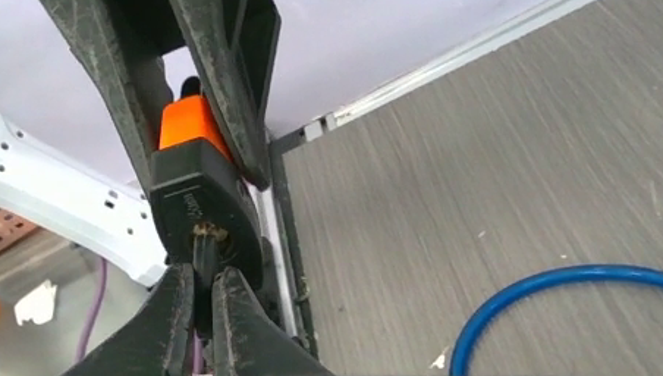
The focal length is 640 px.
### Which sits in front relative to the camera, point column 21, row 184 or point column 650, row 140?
point column 21, row 184

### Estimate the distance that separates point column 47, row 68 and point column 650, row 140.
approximately 62.7 cm

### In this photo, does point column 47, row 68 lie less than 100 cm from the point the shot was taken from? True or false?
true

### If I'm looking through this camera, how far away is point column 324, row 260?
approximately 63.9 cm

